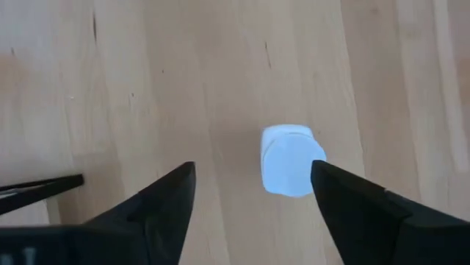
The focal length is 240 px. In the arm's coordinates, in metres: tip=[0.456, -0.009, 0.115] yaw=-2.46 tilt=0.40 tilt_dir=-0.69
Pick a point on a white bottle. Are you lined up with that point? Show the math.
White bottle: at (291, 160)
Spot straight below the gripper: (257, 162)
Offset right in the image ≈ 0.021 m
Offset up in the image ≈ 0.002 m
Image right, in the arm's axes = (cos(yaw), sin(yaw)) = (cos(-2.46), sin(-2.46)) = (-0.777, -0.630)
Image up, in the arm's axes = (-sin(yaw), cos(yaw)) = (0.630, -0.777)
Move = offset right · image right + offset up · image up = 0.021 · (-0.777, -0.630) + 0.002 · (0.630, -0.777) = (-0.015, -0.015) m
Target = tip + move = (0.456, -0.009) + (-0.015, -0.015) = (0.441, -0.024) m
Distance to move = √((-0.015)² + (-0.015)²) = 0.021 m
Lined up (within 0.02 m)? 0.021 ≥ 0.02, so no
